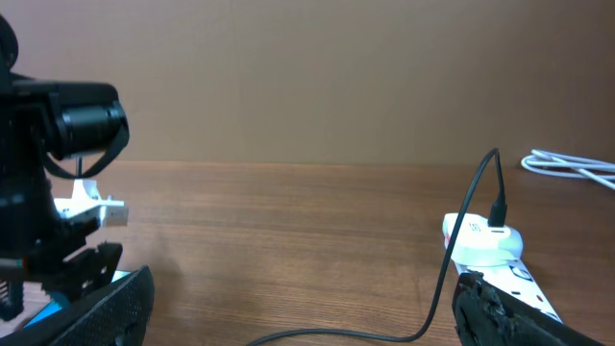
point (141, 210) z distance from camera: 20.1 in.
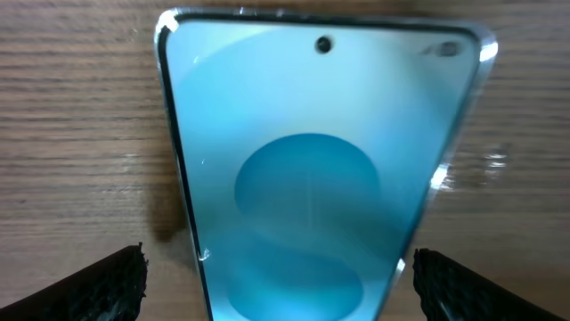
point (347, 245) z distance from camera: 3.8 in.
